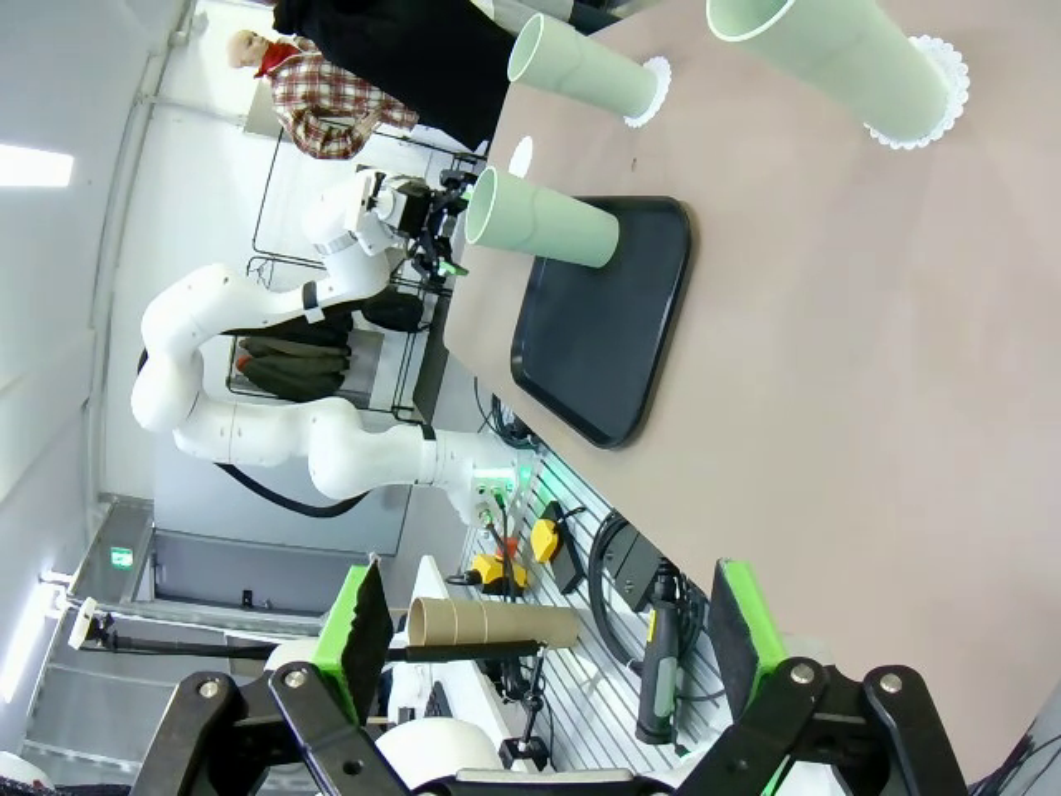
Input: Of the two, the cup at <514, 214> and the tray, which is closest to the camera?
Output: Closer: the cup
Input: How long is the cup at <514, 214> in reality?
Output: 169 mm.
